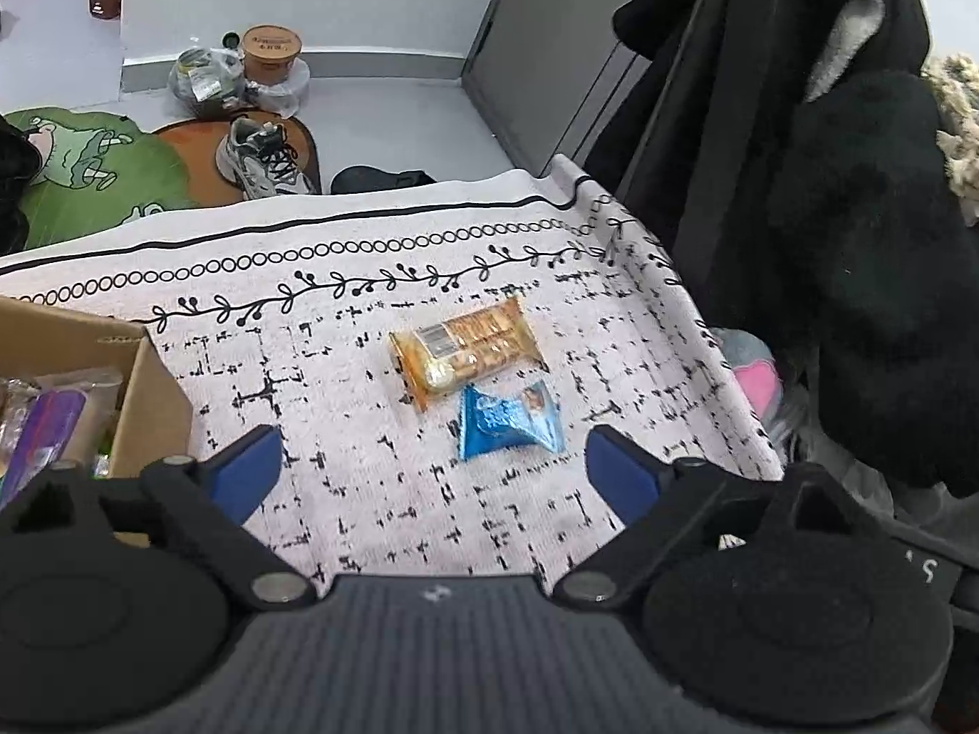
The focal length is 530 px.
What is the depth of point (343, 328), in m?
0.33
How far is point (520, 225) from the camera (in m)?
0.42
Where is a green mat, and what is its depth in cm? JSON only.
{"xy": [85, 172], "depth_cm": 87.8}
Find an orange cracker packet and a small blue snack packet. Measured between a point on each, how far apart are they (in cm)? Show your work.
Orange cracker packet: pixel (467, 345), depth ≈ 31.3 cm
Small blue snack packet: pixel (510, 420), depth ≈ 28.7 cm
Offset across the image ≈ 4.6 cm
Depth offset = 31.3 - 28.7 = 2.6 cm
Straight-line distance = √(offset across the image² + depth offset²) = √(4.6² + 2.6²) = 5.3 cm
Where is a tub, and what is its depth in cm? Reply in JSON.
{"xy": [273, 51], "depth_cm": 101.2}
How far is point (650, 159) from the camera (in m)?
0.43
